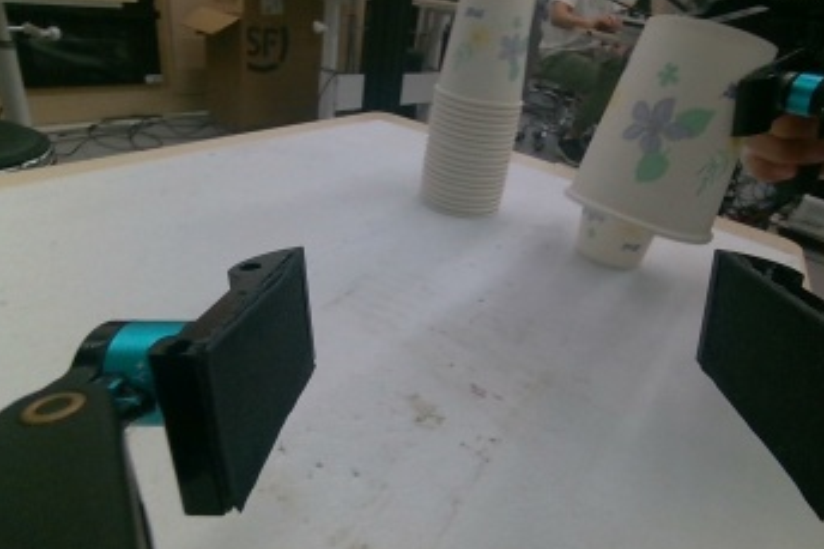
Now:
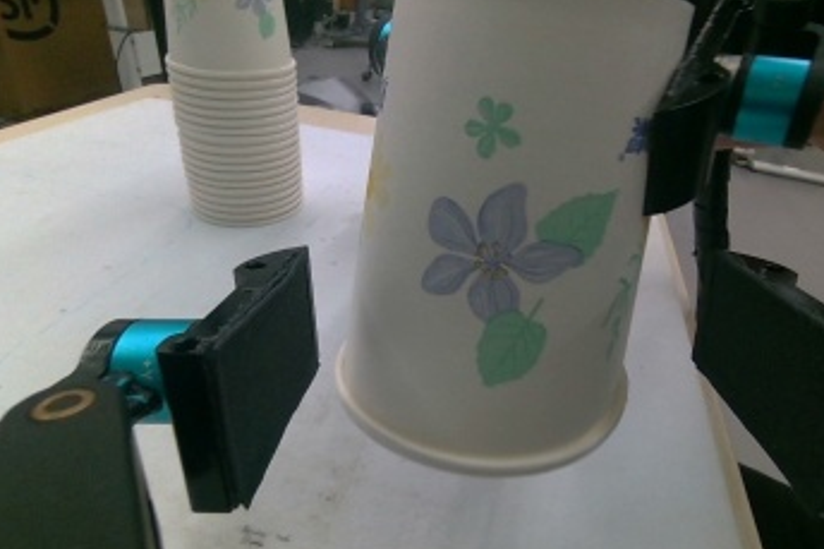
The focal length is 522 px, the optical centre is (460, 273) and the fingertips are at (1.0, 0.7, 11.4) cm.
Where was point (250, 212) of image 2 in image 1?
[465, 206]
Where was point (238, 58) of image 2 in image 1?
[488, 92]
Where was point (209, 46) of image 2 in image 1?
[471, 81]
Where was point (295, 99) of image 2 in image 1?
[515, 129]
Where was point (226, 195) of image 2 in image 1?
[451, 190]
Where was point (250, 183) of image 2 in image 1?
[471, 184]
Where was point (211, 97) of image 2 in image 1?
[461, 116]
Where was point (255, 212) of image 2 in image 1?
[468, 206]
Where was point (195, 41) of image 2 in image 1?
[463, 76]
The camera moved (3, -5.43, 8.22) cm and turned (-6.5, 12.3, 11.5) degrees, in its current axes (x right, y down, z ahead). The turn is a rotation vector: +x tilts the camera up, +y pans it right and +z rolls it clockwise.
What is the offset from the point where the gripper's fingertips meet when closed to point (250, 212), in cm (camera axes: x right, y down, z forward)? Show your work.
Match in image 1: (465, 206)
Lens distortion: small
With the camera's turn undone = (465, 206) rotated by (6.5, -12.3, -11.5) degrees = (331, 154)
Shift in x = 331 − 250 = 81 px
Pixels from centre = 331 − 460 = -129 px
Depth = (focal length × move right − pixels from centre × move ahead) ÷ shift = (522 × 3 − (-129) × 8.22) ÷ 81 = (1566 − (-1060.38)) ÷ 81 = 2626.38 ÷ 81 = 32.4 cm
Right of the camera = (x − centre x) × depth ÷ focal length = (250 − 460) × 32.4 ÷ 522 = -13.0 cm
Down from the camera = (y − centre y) × depth ÷ focal length = (212 − 273) × 32.4 ÷ 522 = -3.8 cm
Offset = (right, down, depth) − fingertips = (-13.0, -3.8, 32.4) − (1.0, 0.7, 11.4) = (-14.0, -4.5, 21.0) cm
Between the fingers? no
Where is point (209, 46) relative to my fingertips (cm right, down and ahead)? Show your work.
Match in image 1: (471, 81)
Lens distortion: small
With the camera's turn undone = (471, 81) rotated by (6.5, -12.3, -11.5) degrees = (308, 18)
Shift in x = 308 − 209 = 99 px
Pixels from centre = 308 − 460 = -152 px
Depth = (focal length × move right − pixels from centre × move ahead) ÷ shift = (522 × 3 − (-152) × 8.22) ÷ 99 = (1566 − (-1249.44)) ÷ 99 = 2815.44 ÷ 99 = 28.4 cm
Right of the camera = (x − centre x) × depth ÷ focal length = (209 − 460) × 28.4 ÷ 522 = -13.7 cm
Down from the camera = (y − centre y) × depth ÷ focal length = (46 − 273) × 28.4 ÷ 522 = -12.4 cm
Offset = (right, down, depth) − fingertips = (-13.7, -12.4, 28.4) − (1.0, 0.7, 11.4) = (-14.7, -13.1, 17.0) cm
Between the fingers? no
